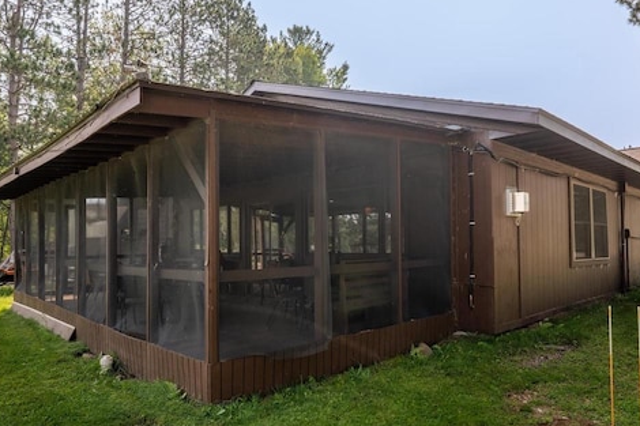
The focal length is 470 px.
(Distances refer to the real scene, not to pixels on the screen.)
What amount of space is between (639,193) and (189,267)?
1024 cm

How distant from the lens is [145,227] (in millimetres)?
4459

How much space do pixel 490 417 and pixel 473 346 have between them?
174 cm

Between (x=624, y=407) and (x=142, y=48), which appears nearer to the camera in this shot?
(x=624, y=407)

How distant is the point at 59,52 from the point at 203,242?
14.3 metres

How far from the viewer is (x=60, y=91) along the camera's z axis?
14.9 m

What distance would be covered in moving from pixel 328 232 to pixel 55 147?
293 cm

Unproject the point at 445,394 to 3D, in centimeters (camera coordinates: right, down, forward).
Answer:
(100, 144, 360)

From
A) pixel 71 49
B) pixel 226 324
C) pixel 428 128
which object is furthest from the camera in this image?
pixel 71 49

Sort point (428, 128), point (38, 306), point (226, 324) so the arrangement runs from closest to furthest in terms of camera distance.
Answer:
1. point (226, 324)
2. point (428, 128)
3. point (38, 306)

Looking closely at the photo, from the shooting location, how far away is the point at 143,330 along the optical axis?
4.45 metres

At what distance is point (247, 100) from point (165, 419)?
241 centimetres

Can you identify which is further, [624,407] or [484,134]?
[484,134]

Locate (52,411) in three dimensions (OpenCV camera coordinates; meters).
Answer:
(-2.05, 1.53, 3.53)

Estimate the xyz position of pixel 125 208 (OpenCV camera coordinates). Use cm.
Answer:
(-200, -4, 486)

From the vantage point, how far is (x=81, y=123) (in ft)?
13.1

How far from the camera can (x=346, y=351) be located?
421 cm

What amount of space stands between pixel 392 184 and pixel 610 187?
19.8 ft

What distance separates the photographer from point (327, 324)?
405 cm

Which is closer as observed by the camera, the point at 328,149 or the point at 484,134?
the point at 328,149

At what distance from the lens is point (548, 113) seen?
4.95m

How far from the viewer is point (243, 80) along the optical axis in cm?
2067

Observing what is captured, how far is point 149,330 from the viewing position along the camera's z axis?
4.17m
